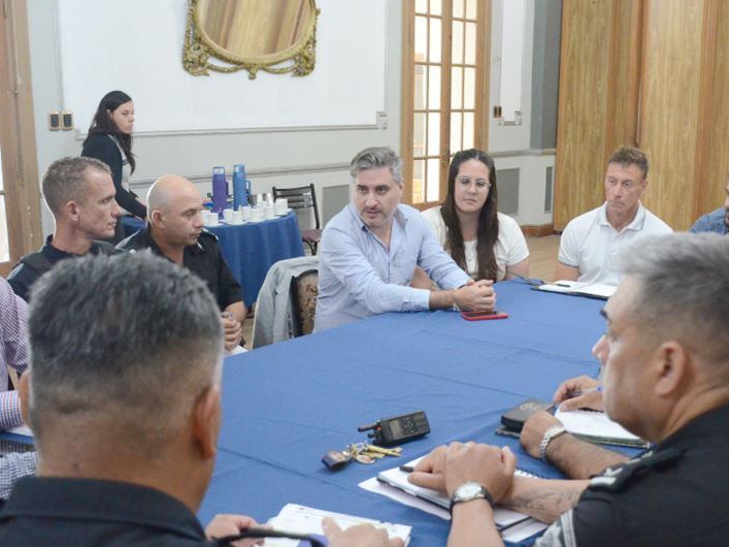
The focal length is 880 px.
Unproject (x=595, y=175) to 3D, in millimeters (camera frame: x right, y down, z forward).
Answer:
(2291, -964, 8735)

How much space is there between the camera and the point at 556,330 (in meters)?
2.96

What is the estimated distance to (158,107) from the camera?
6.06 meters

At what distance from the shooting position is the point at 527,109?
29.5 ft

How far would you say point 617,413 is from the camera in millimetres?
1281

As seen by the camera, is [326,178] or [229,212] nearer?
[229,212]

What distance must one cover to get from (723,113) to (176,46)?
464 cm

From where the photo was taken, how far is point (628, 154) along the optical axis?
13.2 ft

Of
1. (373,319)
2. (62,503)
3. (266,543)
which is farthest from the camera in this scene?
(373,319)

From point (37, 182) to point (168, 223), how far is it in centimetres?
264

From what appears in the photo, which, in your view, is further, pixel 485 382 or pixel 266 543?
pixel 485 382

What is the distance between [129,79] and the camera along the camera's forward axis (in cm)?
590

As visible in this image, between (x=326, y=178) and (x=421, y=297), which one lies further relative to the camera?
(x=326, y=178)

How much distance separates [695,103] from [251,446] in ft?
22.8

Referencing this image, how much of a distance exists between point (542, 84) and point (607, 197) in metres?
5.25

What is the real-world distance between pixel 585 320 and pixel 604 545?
2.09 m

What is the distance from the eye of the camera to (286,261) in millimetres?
3539

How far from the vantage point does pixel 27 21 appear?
534cm

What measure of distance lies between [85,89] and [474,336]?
374 centimetres

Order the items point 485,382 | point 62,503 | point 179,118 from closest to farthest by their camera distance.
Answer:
point 62,503 → point 485,382 → point 179,118

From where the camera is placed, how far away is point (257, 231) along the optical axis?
5.20m

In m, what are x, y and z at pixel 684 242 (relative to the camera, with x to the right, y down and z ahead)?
(0.45, -0.04, 1.24)

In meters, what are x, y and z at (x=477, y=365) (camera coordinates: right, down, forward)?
(0.33, 0.27, 2.54)
